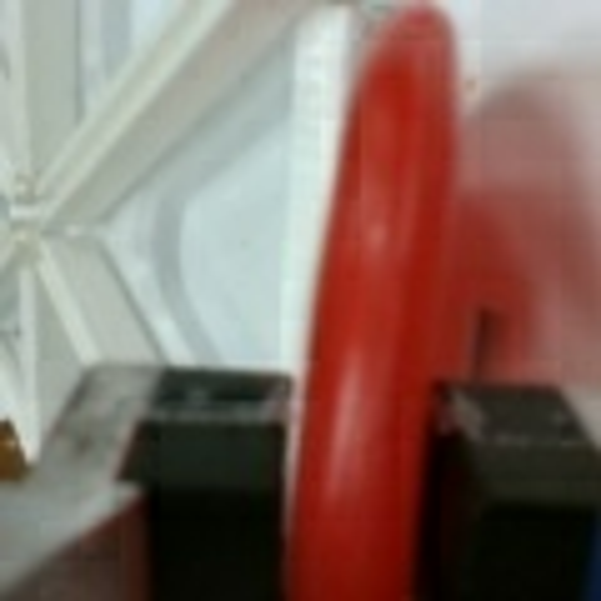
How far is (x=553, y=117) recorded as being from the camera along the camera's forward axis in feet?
0.250

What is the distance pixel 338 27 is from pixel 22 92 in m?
0.087

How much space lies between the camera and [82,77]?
14.9 centimetres

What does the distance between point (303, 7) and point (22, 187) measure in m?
0.088

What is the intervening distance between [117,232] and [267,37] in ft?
0.210

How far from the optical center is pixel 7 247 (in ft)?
0.522

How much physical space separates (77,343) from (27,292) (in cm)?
2.2

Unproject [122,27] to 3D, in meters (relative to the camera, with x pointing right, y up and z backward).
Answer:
(-0.036, 0.054, -0.139)

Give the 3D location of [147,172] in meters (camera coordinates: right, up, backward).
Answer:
(-0.033, 0.028, -0.140)

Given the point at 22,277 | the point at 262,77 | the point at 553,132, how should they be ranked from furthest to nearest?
the point at 22,277, the point at 262,77, the point at 553,132

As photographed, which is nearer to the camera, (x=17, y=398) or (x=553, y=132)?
(x=553, y=132)

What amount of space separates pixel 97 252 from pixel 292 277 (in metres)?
0.067

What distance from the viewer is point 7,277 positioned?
17.1 cm

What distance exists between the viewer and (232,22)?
97 millimetres

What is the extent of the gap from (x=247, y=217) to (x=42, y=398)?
0.076m

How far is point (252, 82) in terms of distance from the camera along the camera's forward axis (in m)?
0.114

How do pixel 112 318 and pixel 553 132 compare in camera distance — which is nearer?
pixel 553 132

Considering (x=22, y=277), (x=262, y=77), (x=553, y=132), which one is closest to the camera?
(x=553, y=132)

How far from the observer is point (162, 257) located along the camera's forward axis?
14.3 cm

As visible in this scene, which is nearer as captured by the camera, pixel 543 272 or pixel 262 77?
pixel 543 272

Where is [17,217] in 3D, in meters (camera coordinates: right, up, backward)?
(-0.063, 0.022, -0.157)

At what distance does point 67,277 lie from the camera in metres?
0.148

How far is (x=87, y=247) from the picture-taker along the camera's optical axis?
153mm
